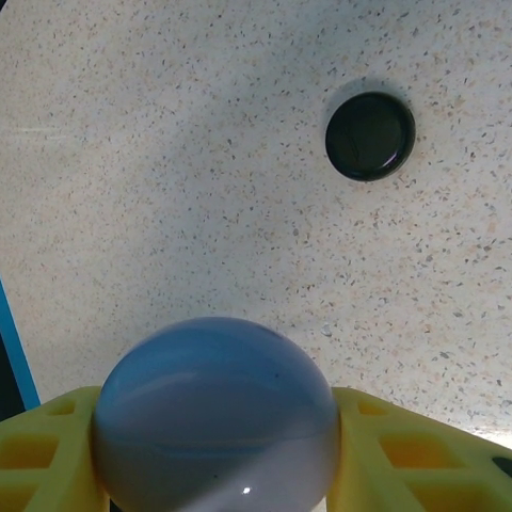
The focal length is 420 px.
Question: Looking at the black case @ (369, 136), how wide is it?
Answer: 49 mm

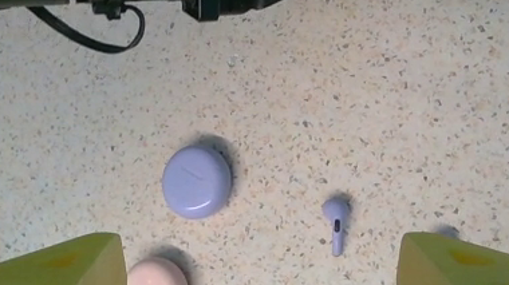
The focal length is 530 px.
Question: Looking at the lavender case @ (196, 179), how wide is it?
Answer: 48 mm

